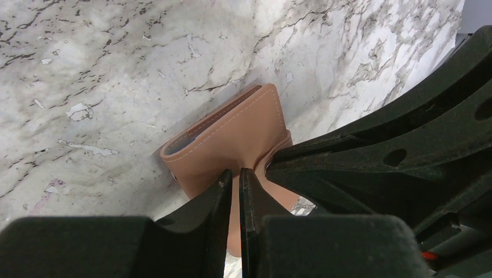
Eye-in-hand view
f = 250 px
Prompt: How far ahead of your fingertips is the leather cover at pixel (232, 141), counting only the way the gripper faces? (in inches)
Response: 0.4 inches forward.

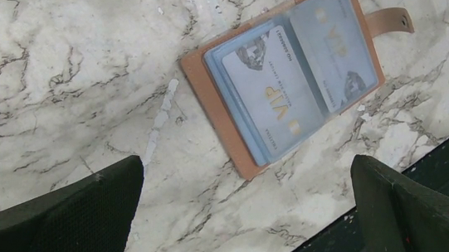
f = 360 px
Prompt: How far ahead of your fingertips is the grey VIP card at pixel (324, 17), counting only the way the gripper faces? (in inches)
Response: 6.2 inches forward.

